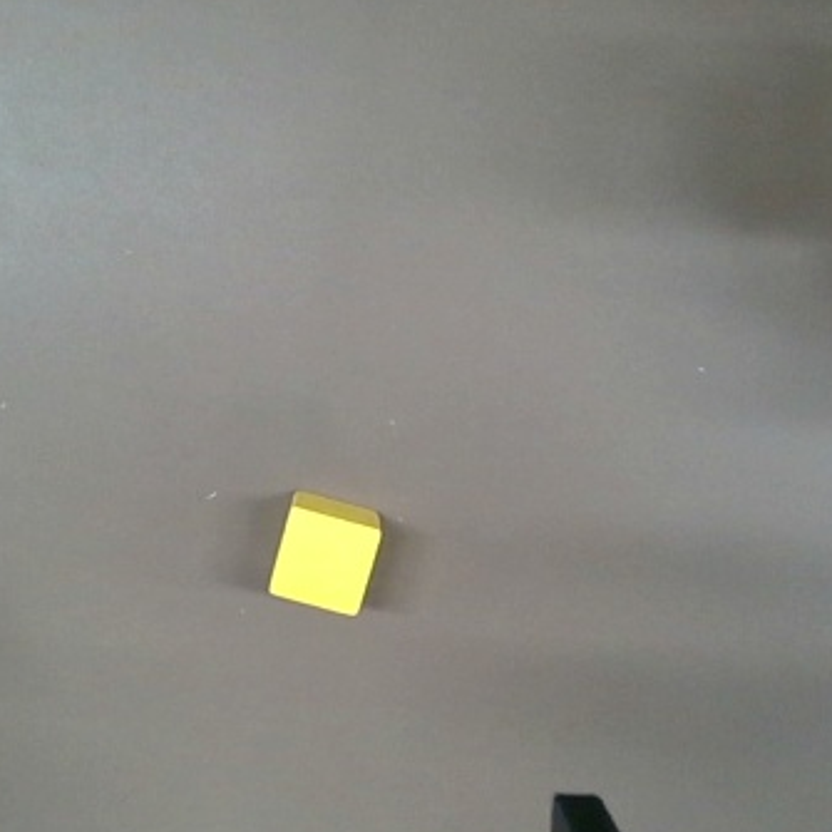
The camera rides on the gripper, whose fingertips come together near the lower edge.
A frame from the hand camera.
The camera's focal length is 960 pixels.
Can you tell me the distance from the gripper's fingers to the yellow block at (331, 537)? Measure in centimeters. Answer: Close to 34.7 centimeters.
